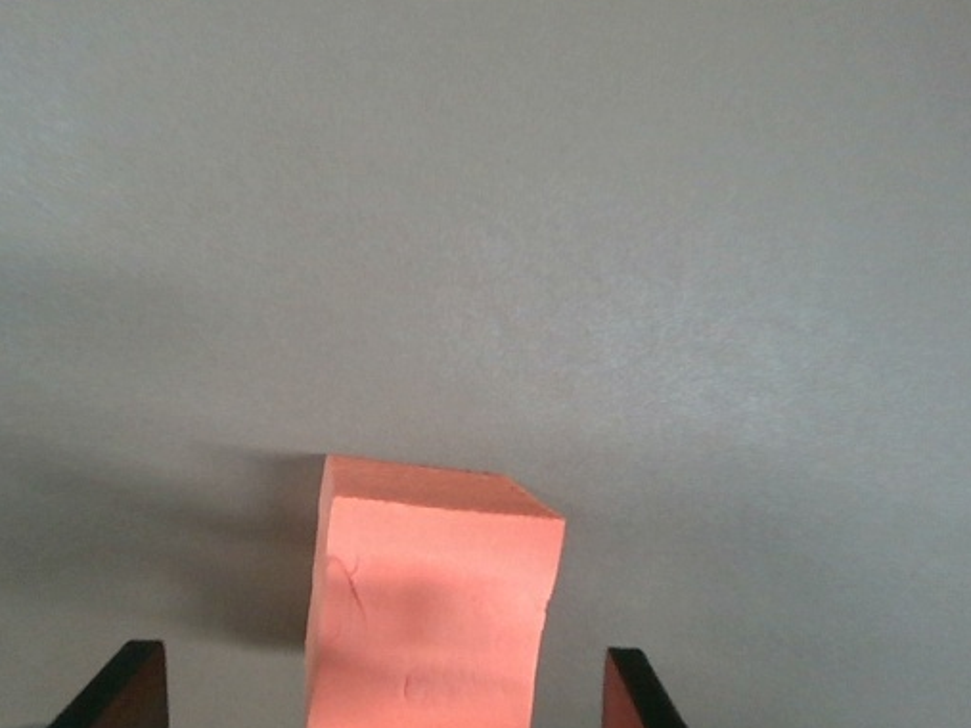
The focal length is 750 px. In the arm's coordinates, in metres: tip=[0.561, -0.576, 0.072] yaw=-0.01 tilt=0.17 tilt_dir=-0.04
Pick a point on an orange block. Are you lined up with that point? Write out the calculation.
Orange block: at (431, 604)
Spot straight below the gripper: (380, 660)
Offset right in the image ≈ 0.013 m
Offset up in the image ≈ 0.013 m
Image right, in the arm's axes = (cos(yaw), sin(yaw)) = (cos(-0.01), sin(-0.01)) = (1.000, -0.010)
Image up, in the arm's axes = (-sin(yaw), cos(yaw)) = (0.010, 1.000)
Move = offset right * image right + offset up * image up = 0.013 * (1.000, -0.010) + 0.013 * (0.010, 1.000) = (0.013, 0.013) m
Target = tip + move = (0.561, -0.576) + (0.013, 0.013) = (0.574, -0.563) m
Distance to move = sqrt(0.013^2 + 0.013^2) = 0.018 m
Lined up (within 0.02 m)? 0.018 < 0.02, so yes
